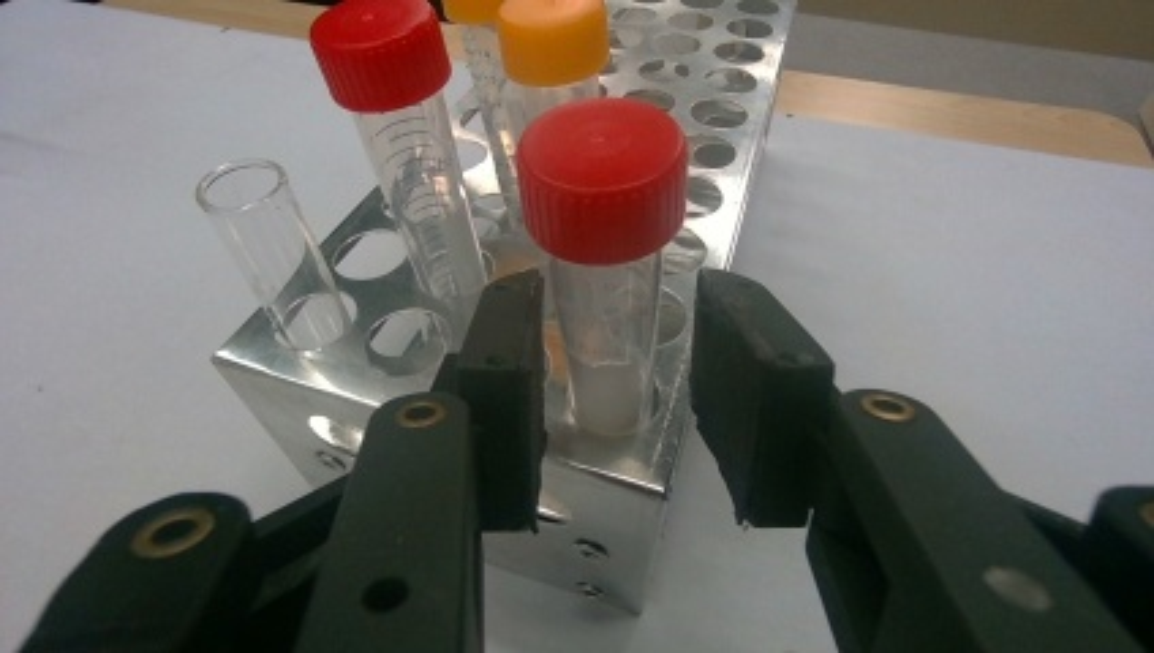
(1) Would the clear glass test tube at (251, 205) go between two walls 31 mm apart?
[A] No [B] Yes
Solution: [B]
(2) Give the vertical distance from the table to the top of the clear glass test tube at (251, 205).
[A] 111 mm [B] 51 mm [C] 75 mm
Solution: [A]
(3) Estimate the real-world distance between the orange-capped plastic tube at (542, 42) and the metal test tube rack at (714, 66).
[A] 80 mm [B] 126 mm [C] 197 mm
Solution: [B]
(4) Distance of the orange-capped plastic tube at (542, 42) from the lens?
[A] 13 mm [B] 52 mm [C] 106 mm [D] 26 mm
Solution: [C]
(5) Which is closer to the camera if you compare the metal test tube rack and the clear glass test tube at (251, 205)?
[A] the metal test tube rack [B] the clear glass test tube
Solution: [B]
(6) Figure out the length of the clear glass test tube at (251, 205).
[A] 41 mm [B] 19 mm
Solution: [A]
